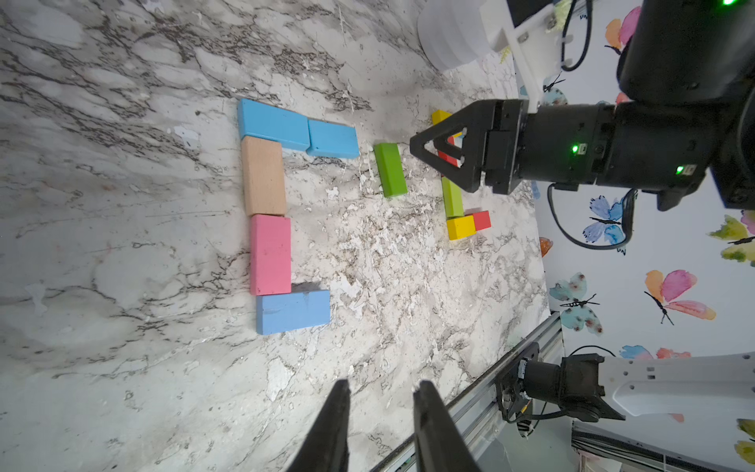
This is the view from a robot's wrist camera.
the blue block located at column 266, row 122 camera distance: 8.9 inches
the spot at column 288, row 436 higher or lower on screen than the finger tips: lower
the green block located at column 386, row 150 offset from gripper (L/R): 0.3 inches to the right
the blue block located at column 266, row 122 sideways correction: 3.9 inches to the left
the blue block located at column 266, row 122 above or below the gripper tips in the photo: above
